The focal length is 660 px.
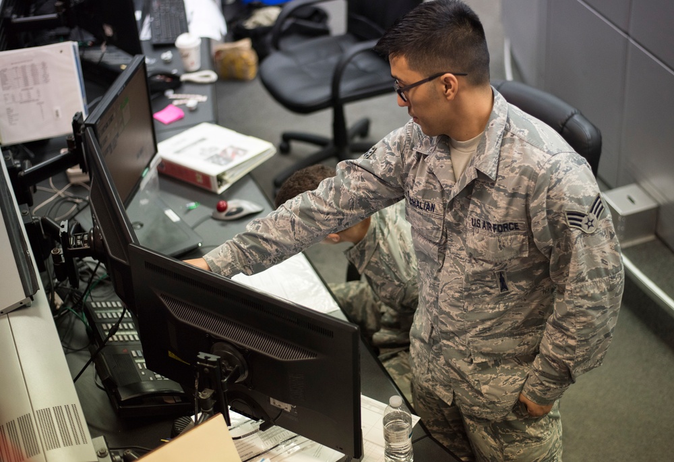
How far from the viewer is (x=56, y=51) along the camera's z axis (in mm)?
2301

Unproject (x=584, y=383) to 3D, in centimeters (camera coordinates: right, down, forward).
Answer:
(94, 58, 252)

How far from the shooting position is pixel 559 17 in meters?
3.42

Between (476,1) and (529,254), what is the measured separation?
169 inches

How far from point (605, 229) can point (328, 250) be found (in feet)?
6.50

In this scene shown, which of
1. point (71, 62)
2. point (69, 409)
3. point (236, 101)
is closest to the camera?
point (69, 409)

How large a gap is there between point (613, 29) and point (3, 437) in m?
2.82

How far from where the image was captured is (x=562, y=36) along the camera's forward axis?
3.43 metres

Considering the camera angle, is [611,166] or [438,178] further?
[611,166]

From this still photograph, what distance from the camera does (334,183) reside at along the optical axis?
1.63 metres

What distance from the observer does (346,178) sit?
162 cm

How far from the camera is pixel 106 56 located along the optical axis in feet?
9.66

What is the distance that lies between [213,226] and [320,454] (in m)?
0.97

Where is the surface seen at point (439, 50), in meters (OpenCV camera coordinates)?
(0.20, -0.36, 1.32)

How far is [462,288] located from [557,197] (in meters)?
0.32

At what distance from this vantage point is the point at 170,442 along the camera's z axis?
3.55ft

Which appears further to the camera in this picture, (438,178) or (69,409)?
(438,178)

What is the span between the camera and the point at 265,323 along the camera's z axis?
1225 millimetres

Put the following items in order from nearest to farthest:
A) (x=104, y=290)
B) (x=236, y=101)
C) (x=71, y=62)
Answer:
(x=104, y=290) < (x=71, y=62) < (x=236, y=101)

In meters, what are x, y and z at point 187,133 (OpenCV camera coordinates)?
(-0.56, -0.37, 2.50)

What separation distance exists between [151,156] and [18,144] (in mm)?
720

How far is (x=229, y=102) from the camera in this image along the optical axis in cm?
436

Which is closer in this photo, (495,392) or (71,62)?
(495,392)
